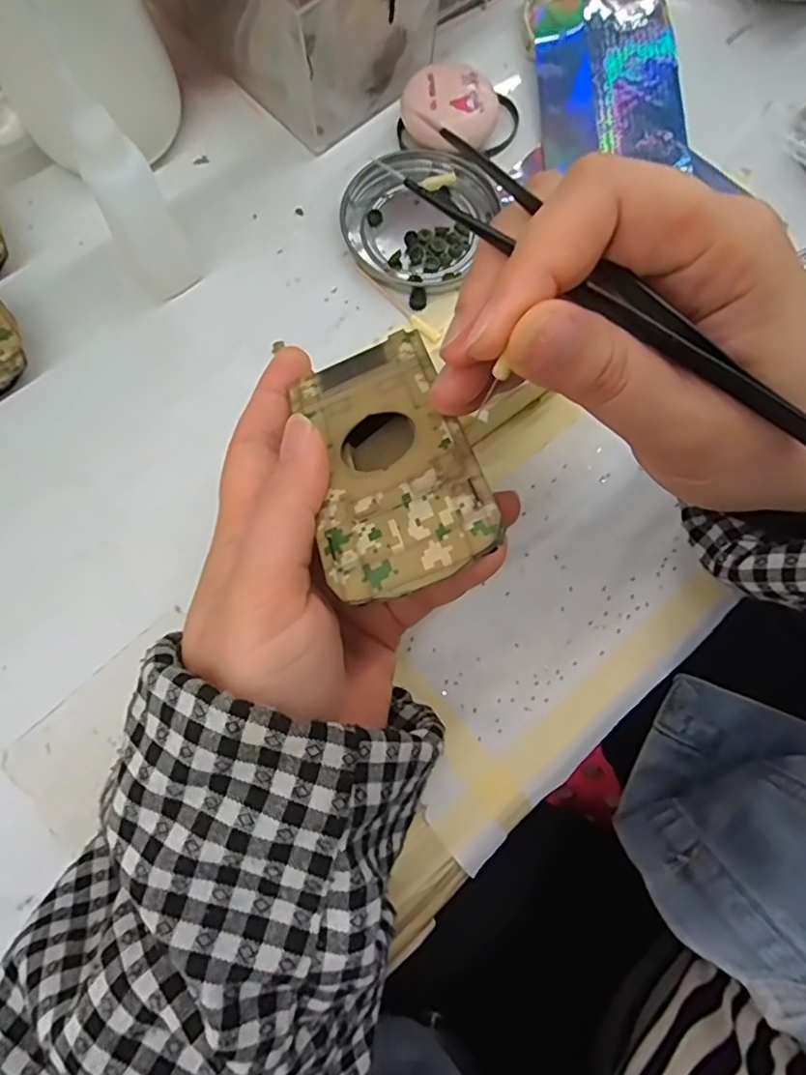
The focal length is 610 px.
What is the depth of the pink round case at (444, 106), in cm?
31.1
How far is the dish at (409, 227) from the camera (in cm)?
30.6
